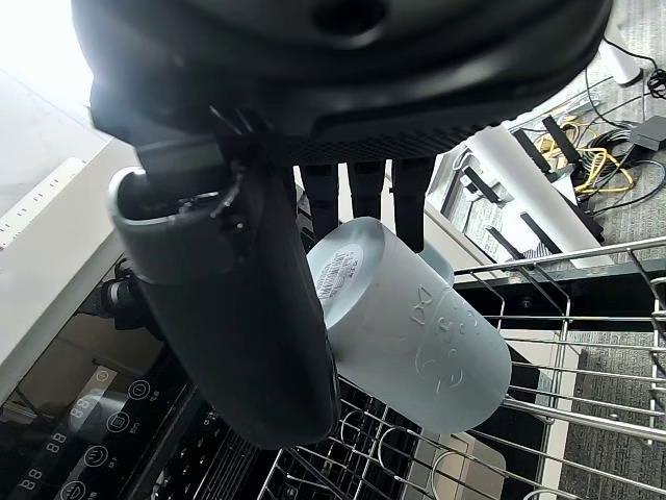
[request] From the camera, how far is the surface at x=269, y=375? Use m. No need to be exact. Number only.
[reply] 0.07
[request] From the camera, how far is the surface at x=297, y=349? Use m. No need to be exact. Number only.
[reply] 0.07
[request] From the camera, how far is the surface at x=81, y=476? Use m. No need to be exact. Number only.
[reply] 0.22
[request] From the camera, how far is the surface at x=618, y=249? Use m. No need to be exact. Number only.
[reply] 0.17
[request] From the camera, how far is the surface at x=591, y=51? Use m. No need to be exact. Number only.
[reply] 0.05
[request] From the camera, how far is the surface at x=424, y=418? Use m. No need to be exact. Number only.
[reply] 0.13
